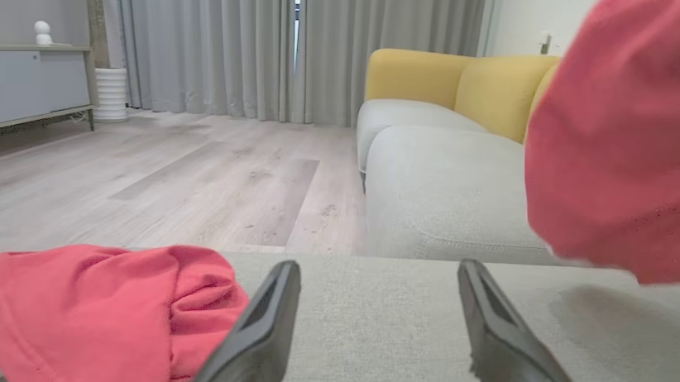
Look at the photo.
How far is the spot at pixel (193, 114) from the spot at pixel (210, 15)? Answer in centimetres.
79.4 centimetres
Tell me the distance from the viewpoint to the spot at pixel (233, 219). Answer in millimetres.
1472 millimetres
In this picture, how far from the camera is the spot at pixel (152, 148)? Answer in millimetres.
2425 millimetres
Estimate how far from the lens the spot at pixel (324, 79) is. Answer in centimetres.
358.8 centimetres
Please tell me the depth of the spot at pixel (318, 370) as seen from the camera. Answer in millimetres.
250 millimetres
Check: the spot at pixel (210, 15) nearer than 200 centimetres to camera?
no
